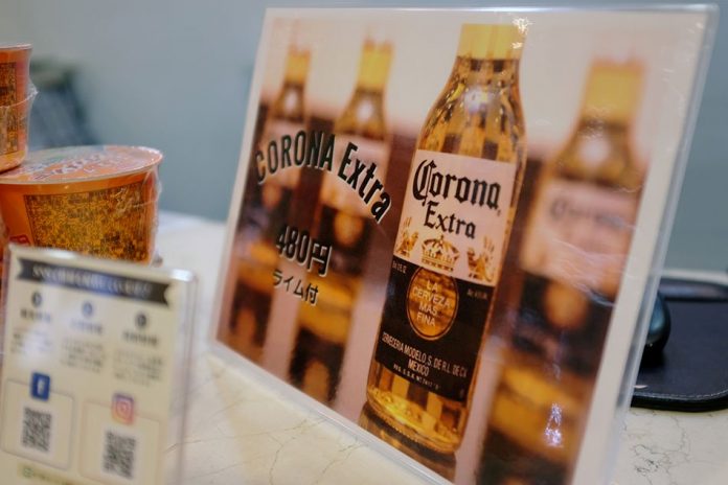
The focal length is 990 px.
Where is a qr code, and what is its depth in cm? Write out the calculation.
Location: (119, 455)
Endpoints: (113, 432), (124, 478)
Span in pixels = √((124 - 113)² + (478 - 432)²) = 47 px
Physical span ≈ 2.2 cm
Depth = focal length × physical span / span in pixels = 990 × 2.2 / 47 = 46.3 cm
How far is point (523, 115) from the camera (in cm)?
50.4
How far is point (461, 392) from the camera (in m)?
0.514
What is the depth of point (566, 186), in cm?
48.8
